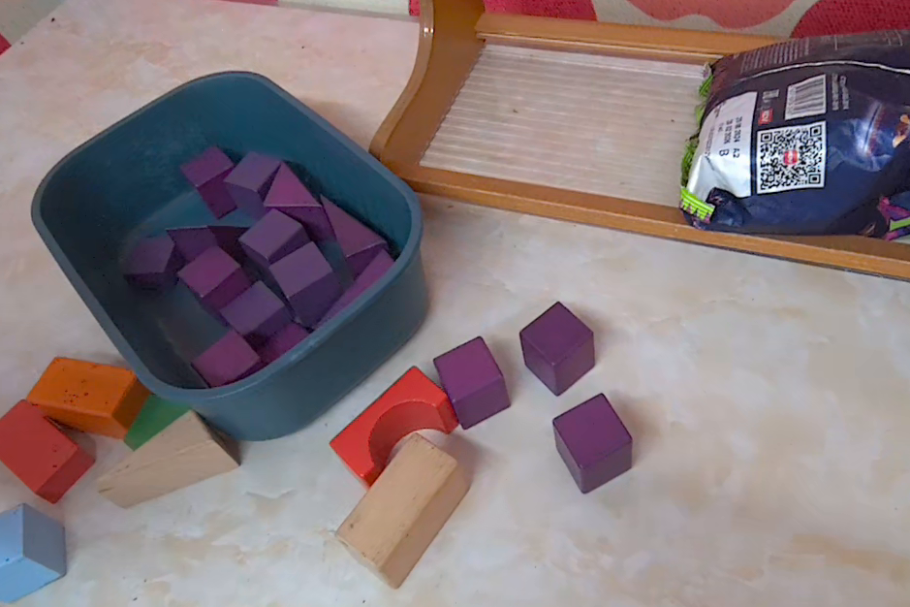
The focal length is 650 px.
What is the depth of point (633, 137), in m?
0.463
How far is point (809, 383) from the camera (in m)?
0.347
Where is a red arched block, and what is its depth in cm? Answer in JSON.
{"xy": [413, 407], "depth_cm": 33.6}
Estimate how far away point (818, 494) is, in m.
0.315
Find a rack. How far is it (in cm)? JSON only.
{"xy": [517, 88], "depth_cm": 50.7}
